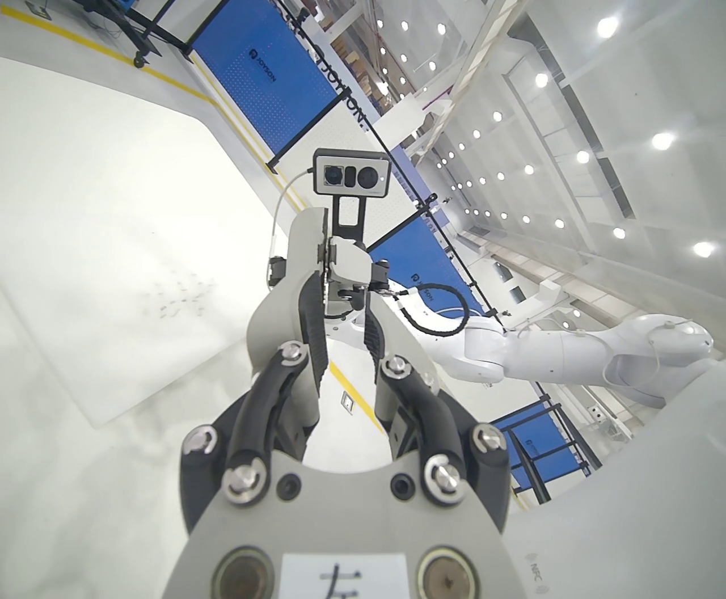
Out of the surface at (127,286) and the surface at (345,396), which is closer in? The surface at (127,286)
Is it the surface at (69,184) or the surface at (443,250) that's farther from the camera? The surface at (443,250)
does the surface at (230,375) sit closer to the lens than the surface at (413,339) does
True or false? False
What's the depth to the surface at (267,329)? 9.1 cm
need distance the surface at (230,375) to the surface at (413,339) 29.4 cm
